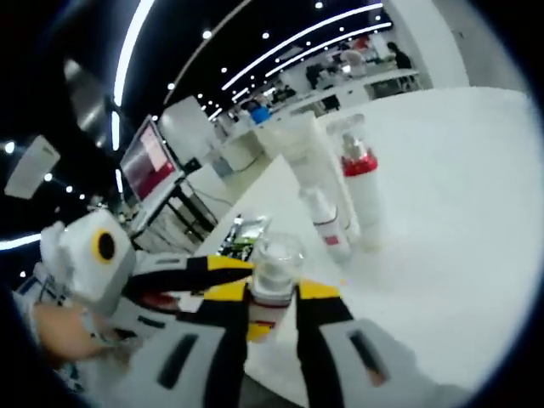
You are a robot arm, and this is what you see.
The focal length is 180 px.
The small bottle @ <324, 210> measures 2.7 cm across.
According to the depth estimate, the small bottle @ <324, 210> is 17.7 cm from the camera.
